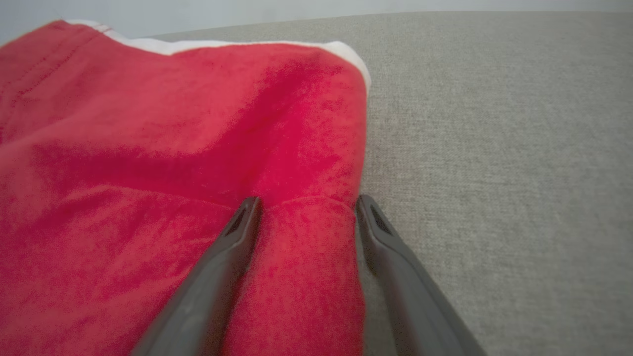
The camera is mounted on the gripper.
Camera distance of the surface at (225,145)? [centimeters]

Roughly 9.9 centimetres

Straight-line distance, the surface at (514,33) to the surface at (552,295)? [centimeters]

Roughly 20.0 centimetres

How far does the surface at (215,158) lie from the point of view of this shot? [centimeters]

Roughly 9.9 centimetres

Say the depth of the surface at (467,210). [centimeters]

Roughly 9.6 centimetres

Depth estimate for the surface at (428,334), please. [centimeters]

Roughly 5.7 centimetres

